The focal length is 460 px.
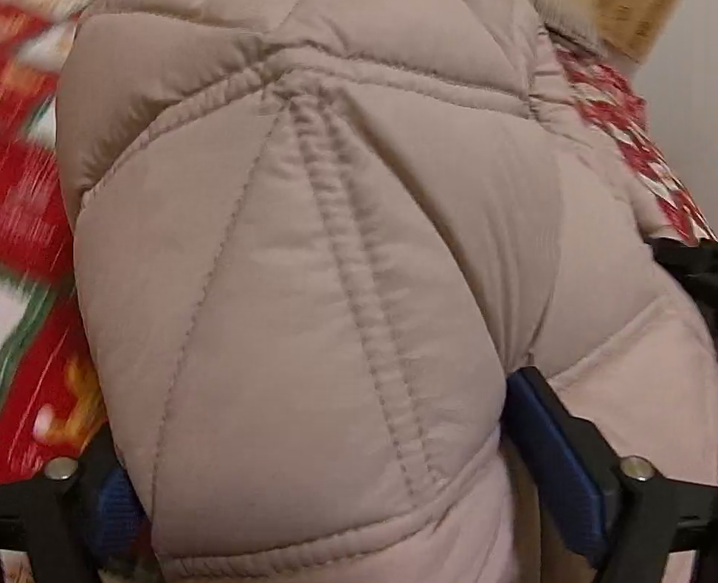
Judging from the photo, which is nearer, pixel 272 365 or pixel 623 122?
pixel 272 365

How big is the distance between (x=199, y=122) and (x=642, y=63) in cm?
208.6

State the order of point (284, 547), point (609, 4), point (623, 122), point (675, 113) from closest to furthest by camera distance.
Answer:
point (284, 547) → point (623, 122) → point (609, 4) → point (675, 113)

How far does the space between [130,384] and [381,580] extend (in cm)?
5.9

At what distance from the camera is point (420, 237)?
0.273ft

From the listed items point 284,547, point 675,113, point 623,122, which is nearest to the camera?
point 284,547

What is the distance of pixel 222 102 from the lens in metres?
0.08

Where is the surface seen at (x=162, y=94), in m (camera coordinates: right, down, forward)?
(-0.042, -0.042, 0.085)

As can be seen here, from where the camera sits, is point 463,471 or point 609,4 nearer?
point 463,471

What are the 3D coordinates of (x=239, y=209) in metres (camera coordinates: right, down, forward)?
(-0.021, -0.014, 0.078)

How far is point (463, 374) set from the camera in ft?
0.28

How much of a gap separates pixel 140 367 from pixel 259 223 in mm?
36

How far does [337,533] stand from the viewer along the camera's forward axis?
6.9 cm

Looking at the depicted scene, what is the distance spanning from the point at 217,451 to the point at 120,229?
50 millimetres

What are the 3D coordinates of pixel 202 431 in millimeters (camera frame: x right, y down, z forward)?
(-26, 24, 72)

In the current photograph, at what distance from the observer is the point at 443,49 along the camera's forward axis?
91 mm

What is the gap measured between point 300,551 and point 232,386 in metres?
0.03

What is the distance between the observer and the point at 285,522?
6.7 centimetres

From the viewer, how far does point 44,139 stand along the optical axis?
0.21 meters

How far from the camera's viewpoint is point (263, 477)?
68 millimetres

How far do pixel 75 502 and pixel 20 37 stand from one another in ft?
1.29

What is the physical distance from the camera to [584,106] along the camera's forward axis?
2.572ft
